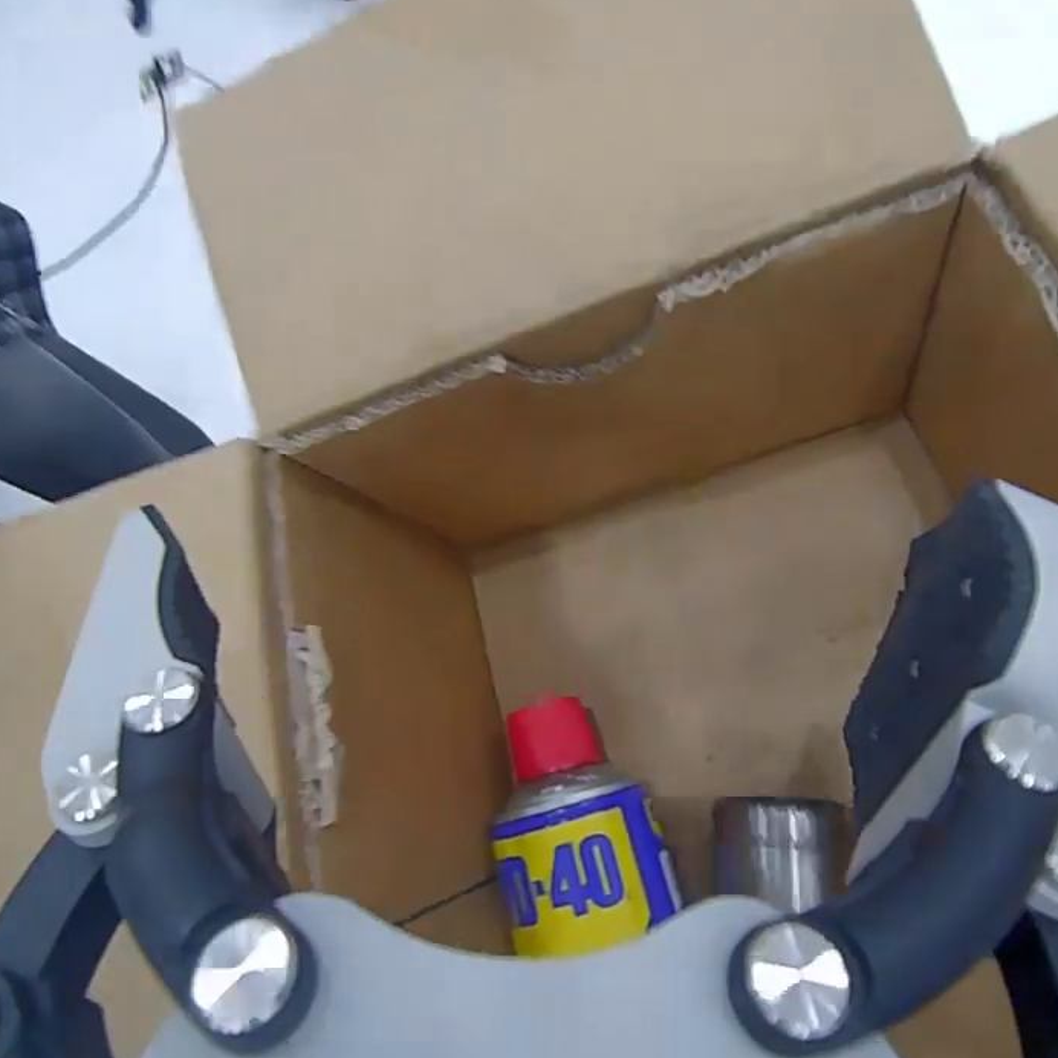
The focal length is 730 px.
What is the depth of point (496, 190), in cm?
22.6
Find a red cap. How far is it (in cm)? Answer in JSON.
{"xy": [549, 736], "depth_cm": 27.8}
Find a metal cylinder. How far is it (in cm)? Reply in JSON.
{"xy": [780, 853], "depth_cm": 25.0}
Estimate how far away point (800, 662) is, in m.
0.30
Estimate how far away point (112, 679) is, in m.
0.09
